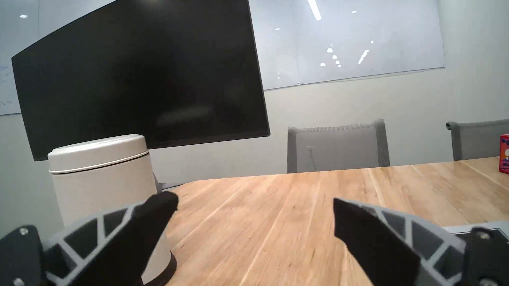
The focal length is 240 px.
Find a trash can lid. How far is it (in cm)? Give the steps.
Position in the image: (95, 153)
Edge pixels: (49, 163), (145, 144)
Span in pixels = sqrt((145 - 49)^2 + (163 - 144)^2) = 98 px
Real span ≈ 15.1 cm
Distance from the camera = focal length * real span / span in pixels = 240 * 15.1 / 98 = 37.0 cm
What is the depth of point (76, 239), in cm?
6.8
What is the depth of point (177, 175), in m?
3.254
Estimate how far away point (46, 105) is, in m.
0.644
